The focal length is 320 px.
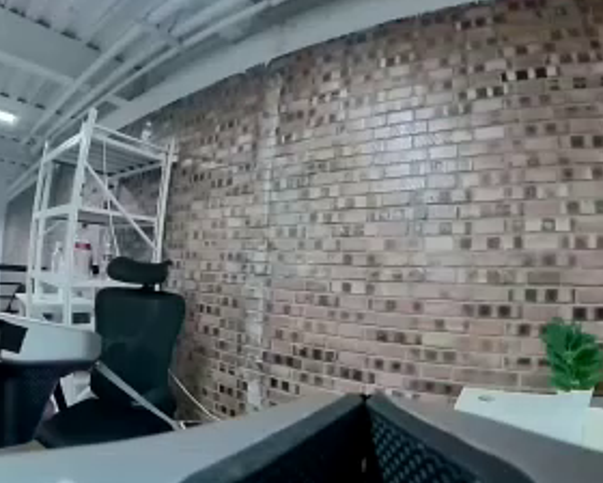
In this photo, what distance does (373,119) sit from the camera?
4.396ft

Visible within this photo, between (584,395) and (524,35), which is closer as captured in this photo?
(584,395)

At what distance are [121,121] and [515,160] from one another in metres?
3.281

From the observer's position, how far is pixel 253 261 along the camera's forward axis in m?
1.661

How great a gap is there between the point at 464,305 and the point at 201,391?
1.544m

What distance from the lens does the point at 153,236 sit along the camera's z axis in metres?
2.139

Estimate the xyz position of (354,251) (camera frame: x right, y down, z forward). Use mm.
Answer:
(216, 40, 1330)

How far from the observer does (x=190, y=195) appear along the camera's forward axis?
2050 mm

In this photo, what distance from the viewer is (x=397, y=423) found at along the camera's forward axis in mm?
84

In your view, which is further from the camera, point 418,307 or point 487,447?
point 418,307

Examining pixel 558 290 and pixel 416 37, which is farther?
pixel 416 37

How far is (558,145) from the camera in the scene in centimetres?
88.6

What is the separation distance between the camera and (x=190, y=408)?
1878mm

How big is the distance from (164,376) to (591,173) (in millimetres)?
1955

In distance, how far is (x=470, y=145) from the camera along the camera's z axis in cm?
108.2

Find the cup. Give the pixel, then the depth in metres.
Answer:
[599, 425], 0.511 metres

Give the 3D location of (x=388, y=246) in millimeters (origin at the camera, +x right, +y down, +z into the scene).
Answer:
(340, 22, 1241)

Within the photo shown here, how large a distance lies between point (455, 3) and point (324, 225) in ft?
3.880
